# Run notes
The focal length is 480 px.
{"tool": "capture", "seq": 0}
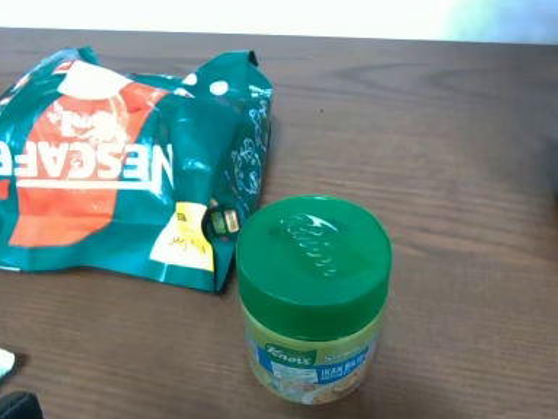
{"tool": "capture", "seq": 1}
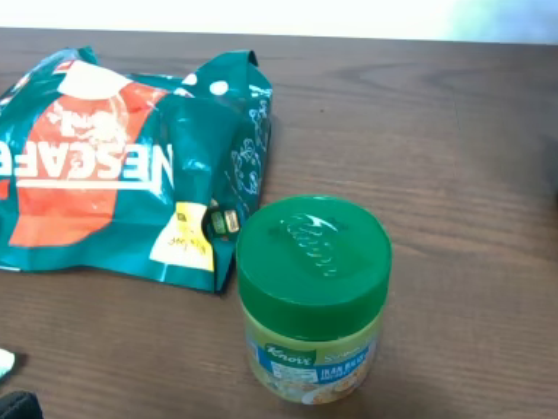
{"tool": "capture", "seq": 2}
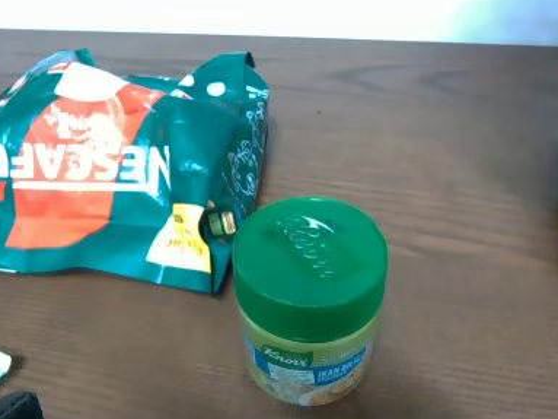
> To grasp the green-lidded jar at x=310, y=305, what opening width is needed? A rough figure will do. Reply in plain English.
To grasp the green-lidded jar at x=310, y=305, the gripper must open about 6 cm.
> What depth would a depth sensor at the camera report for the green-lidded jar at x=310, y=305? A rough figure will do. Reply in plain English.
The photo places the green-lidded jar at x=310, y=305 at a depth of 18 cm.
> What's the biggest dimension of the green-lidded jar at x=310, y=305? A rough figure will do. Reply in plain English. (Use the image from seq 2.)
Based on the photo, the length of the green-lidded jar at x=310, y=305 is estimated at 10 cm.
